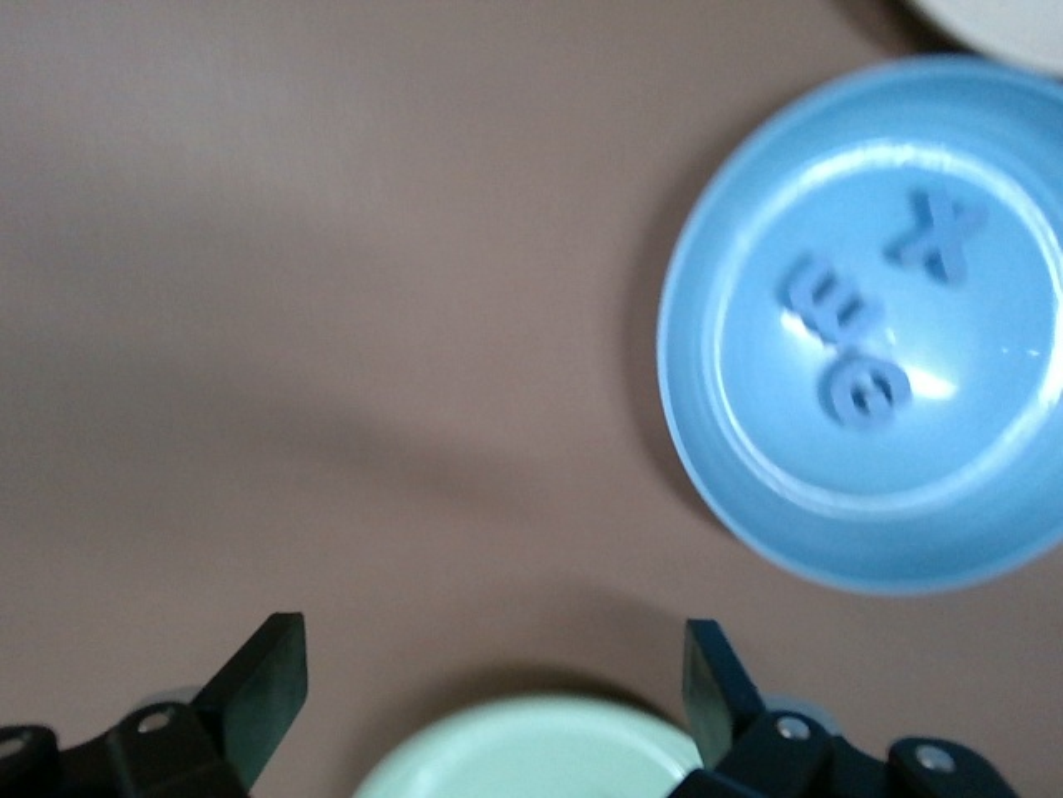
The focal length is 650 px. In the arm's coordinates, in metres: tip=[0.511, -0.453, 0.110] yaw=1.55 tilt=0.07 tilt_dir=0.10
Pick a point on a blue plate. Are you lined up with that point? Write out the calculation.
Blue plate: at (861, 331)
Spot straight below the gripper: (510, 509)
Offset right in the image ≈ 0.146 m
Offset up in the image ≈ 0.073 m
Image right, in the arm's axes = (cos(yaw), sin(yaw)) = (cos(1.55), sin(1.55)) = (0.021, 1.000)
Image up, in the arm's axes = (-sin(yaw), cos(yaw)) = (-1.000, 0.021)
Move = offset right · image right + offset up · image up = 0.146 · (0.021, 1.000) + 0.073 · (-1.000, 0.021) = (-0.070, 0.148) m
Goal = tip + move = (0.511, -0.453) + (-0.070, 0.148) = (0.441, -0.305) m
Distance to move = √((-0.070)² + 0.148²) = 0.164 m
Lined up (within 0.02 m)? 0.164 ≥ 0.02, so no
